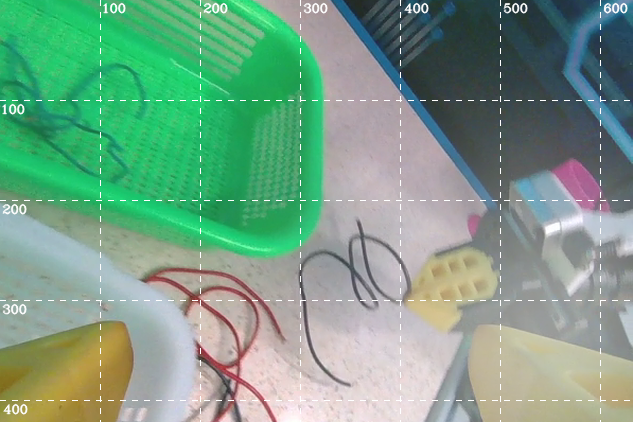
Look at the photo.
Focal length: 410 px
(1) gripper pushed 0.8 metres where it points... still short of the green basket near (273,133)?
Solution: no
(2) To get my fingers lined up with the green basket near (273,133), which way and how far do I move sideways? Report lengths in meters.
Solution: 0.028 metres left
